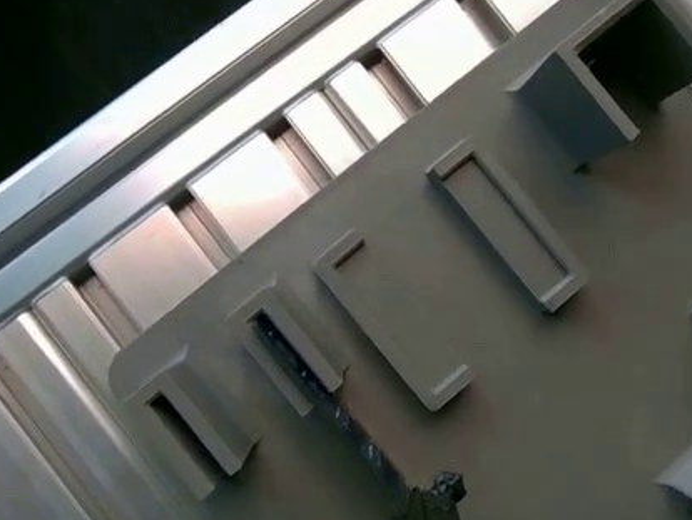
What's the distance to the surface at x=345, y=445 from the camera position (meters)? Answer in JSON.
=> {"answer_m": 0.211}
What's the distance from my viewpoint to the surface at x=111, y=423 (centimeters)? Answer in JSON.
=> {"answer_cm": 21.5}
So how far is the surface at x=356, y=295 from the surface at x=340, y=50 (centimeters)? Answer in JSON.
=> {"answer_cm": 8.4}
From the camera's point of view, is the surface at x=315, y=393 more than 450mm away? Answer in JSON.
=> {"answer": false}
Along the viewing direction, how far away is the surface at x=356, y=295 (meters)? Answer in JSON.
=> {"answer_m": 0.203}
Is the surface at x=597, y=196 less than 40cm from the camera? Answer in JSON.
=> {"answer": true}
